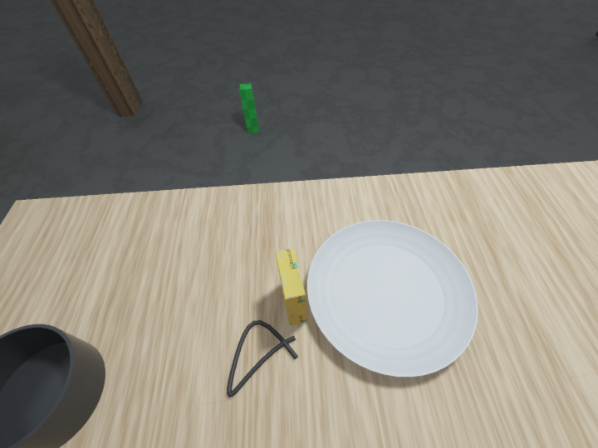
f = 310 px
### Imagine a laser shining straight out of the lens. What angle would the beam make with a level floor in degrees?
54 deg

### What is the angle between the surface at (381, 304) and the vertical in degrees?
90 deg

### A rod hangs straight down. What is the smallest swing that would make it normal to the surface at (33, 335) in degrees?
89 deg

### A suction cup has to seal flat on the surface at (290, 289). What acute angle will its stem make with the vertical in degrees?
0 deg

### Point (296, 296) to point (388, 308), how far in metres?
0.12 meters

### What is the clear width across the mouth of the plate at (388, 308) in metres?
0.18 meters

